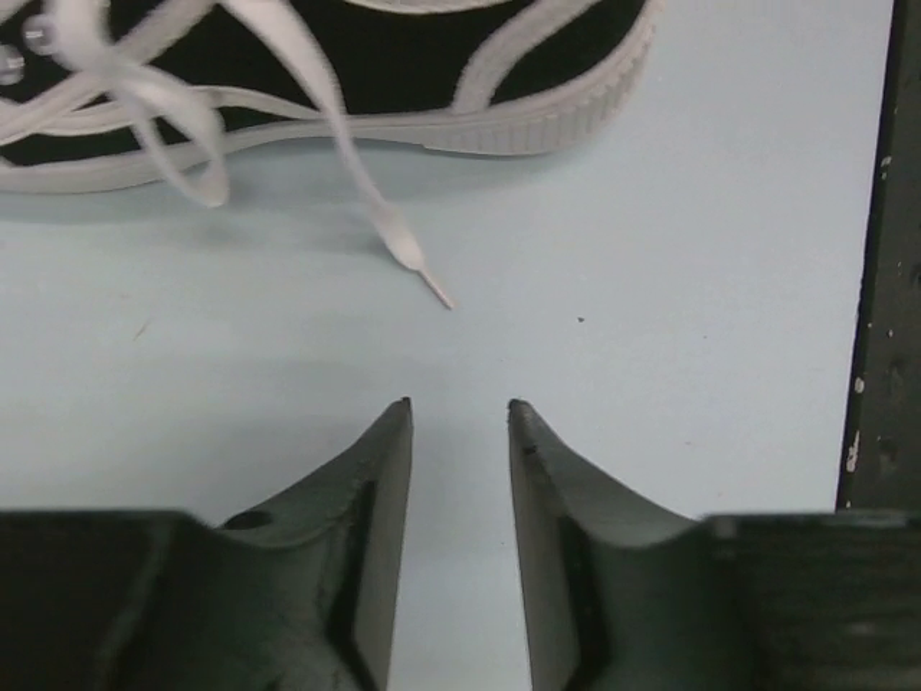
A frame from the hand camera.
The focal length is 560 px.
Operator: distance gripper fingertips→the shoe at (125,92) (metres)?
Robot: Distance from the fingertips to the shoe at (125,92): 0.112 m.
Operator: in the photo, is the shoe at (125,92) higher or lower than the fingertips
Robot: In the photo, the shoe at (125,92) appears higher than the fingertips.
